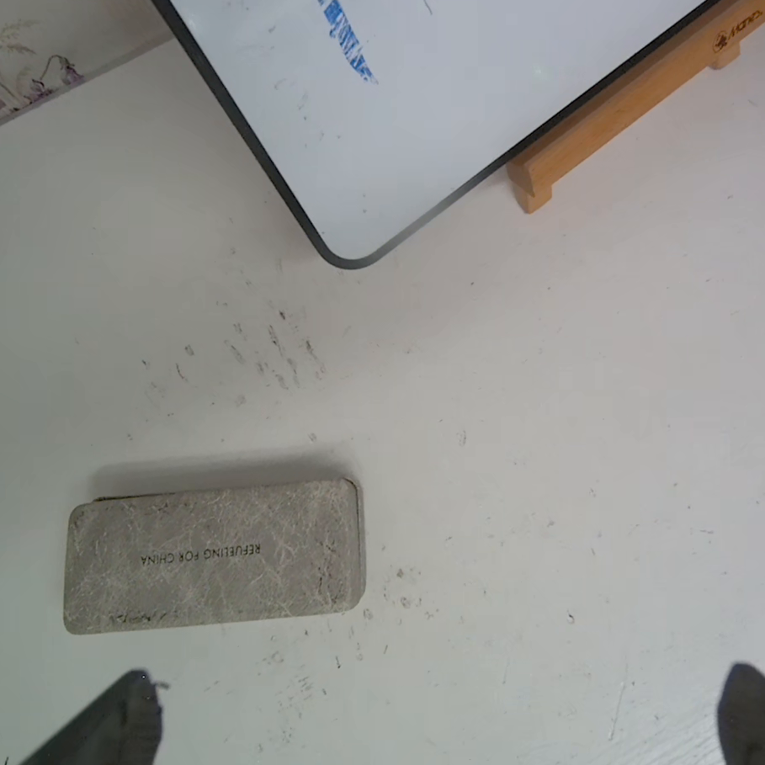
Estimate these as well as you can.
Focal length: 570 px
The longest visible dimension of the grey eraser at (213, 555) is 16.6 centimetres.
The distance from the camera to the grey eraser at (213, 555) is 30.5 centimetres.
